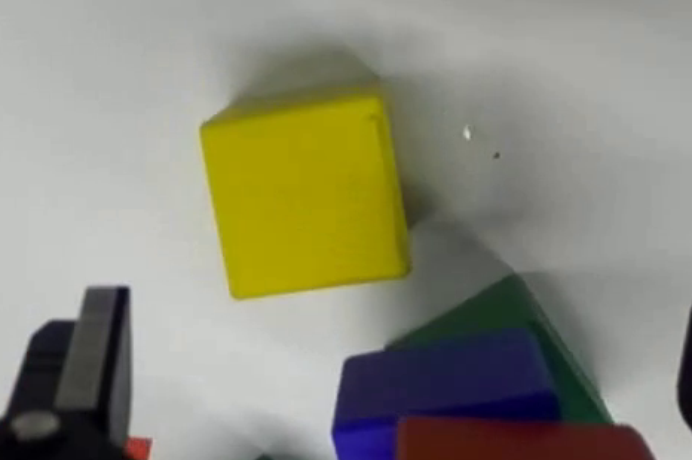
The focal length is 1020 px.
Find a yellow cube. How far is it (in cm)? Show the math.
Location: (299, 150)
Edge pixels: (291, 97), (318, 286)
Apparent size = √((318 - 291)² + (286 - 97)²) = 191 px
Real size ≈ 5.1 cm
Depth = focal length · real size / apparent size = 1020 · 5.1 / 191 = 27.2 cm
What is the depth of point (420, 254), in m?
0.317
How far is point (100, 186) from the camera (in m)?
0.333
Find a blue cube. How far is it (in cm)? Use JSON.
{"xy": [477, 377], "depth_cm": 23.6}
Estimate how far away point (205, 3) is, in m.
0.315
